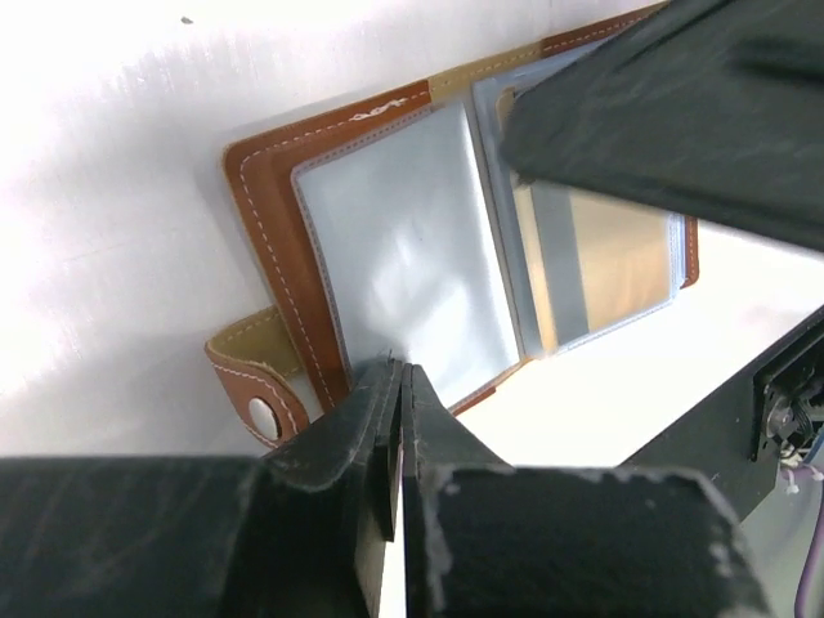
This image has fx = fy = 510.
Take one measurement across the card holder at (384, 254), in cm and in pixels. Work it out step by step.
Actual span ≈ 9.8 cm
Edge pixels: (399, 89), (495, 384)
Apparent span = √((495 − 399)² + (384 − 89)²) = 310 px
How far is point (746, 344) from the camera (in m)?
0.294
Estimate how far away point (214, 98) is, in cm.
11.4
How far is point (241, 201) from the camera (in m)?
0.122
